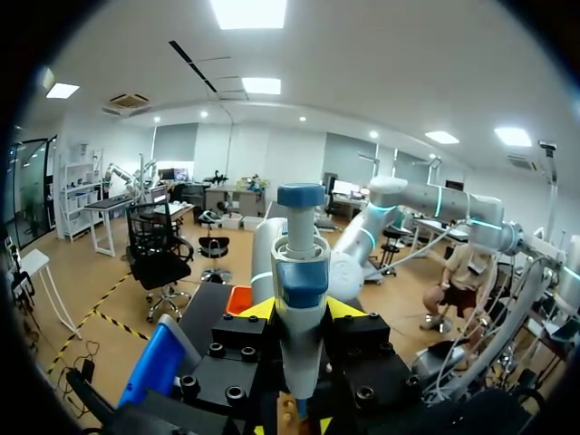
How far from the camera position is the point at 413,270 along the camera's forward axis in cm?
283.1

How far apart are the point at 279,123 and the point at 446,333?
5.529 metres

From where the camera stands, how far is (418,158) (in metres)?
5.514

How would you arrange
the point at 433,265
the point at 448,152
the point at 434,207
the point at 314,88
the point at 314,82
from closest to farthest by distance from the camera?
the point at 434,207, the point at 314,82, the point at 314,88, the point at 433,265, the point at 448,152

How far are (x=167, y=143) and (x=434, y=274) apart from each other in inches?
292.36

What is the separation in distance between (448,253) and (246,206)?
14.979 feet

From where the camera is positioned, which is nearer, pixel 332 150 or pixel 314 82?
pixel 314 82

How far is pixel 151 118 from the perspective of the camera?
320.4 centimetres

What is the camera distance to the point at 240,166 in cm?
490.4

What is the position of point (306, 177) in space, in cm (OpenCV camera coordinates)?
(22.3, -136.6, 524.1)

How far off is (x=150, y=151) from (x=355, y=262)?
6708 millimetres

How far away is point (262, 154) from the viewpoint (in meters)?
4.896

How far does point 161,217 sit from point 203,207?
3.118 metres

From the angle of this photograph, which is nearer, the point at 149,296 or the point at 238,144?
the point at 149,296

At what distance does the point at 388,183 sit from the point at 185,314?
82.2cm

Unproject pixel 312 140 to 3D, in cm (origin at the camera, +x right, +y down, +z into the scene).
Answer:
(37.4, -237.6, 498.3)

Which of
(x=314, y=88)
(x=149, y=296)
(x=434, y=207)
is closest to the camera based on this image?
(x=434, y=207)

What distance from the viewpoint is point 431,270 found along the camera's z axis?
9.448 feet

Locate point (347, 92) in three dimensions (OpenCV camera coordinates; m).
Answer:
(0.769, -2.106, 2.436)

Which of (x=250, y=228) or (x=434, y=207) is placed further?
(x=250, y=228)

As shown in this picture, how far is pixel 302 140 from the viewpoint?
493.9 cm

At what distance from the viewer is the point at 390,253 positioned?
9.575 feet

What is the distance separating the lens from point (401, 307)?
186.1 cm
